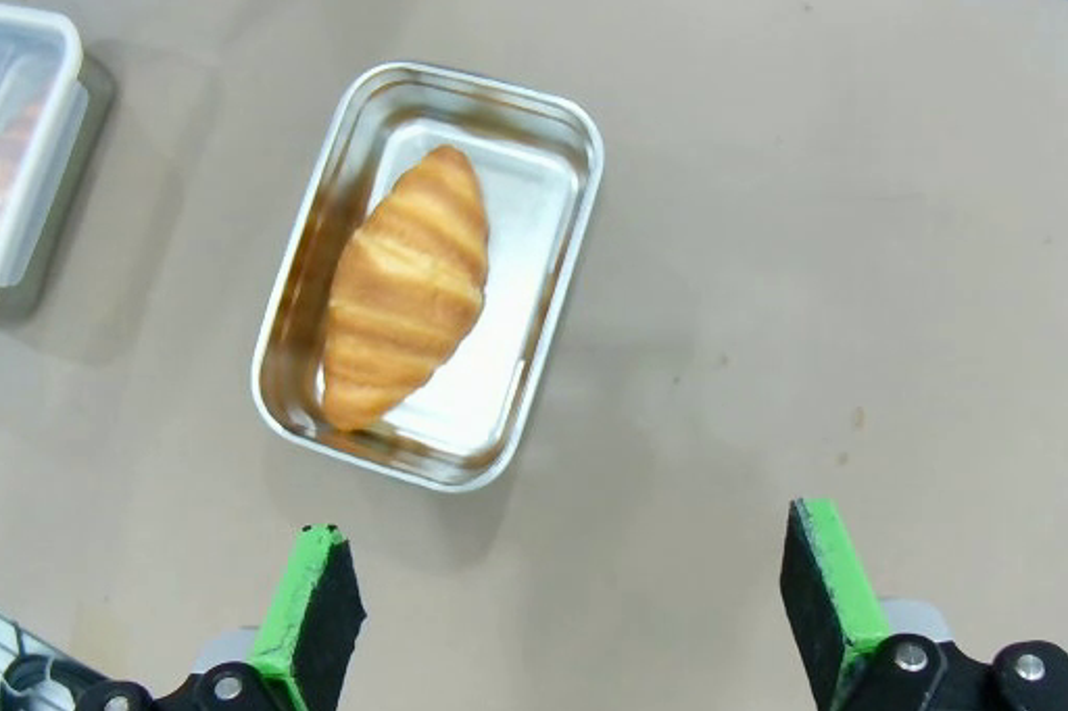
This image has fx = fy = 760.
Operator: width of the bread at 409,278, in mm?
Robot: 68 millimeters
